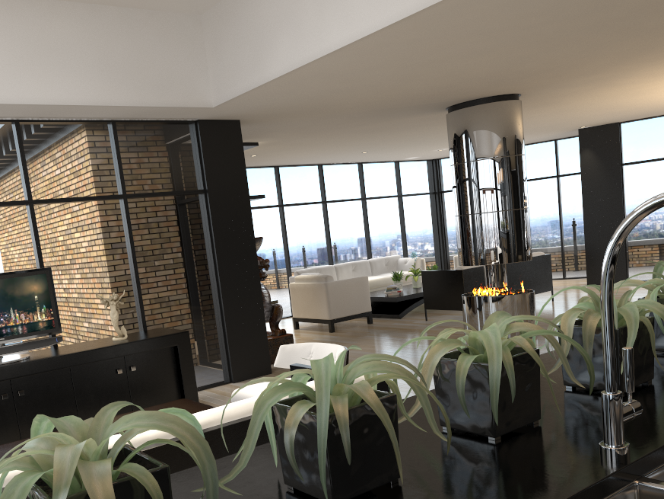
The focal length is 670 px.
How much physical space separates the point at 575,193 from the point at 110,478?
13627mm

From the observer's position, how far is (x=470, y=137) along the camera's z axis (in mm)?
7787

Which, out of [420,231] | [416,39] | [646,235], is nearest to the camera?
[416,39]

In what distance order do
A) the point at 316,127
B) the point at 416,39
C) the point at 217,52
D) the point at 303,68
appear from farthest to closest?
1. the point at 316,127
2. the point at 217,52
3. the point at 303,68
4. the point at 416,39

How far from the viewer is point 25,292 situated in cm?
550

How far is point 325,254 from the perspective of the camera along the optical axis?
12.9m

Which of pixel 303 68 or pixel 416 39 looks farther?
pixel 303 68

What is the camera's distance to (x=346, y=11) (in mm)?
4822

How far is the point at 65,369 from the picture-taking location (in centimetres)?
543

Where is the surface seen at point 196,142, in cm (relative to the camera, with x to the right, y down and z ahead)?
(-138, -107, 700)

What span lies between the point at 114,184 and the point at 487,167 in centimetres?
401

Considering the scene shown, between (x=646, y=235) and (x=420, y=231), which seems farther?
(x=420, y=231)

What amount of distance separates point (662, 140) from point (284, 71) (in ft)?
27.5

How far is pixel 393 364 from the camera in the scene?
1.09 metres

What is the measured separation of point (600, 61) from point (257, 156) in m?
5.52

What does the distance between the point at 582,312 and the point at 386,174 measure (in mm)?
12548

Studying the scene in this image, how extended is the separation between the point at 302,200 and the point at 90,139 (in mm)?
6503

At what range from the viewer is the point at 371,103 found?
720 cm

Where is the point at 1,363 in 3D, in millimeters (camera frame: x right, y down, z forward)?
(-2599, 892, 5179)

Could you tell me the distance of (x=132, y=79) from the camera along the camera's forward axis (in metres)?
6.00

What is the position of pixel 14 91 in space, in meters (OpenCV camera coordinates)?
(-2.48, -1.22, 5.41)

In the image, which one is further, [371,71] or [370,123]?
[370,123]

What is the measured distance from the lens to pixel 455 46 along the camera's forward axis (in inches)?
207
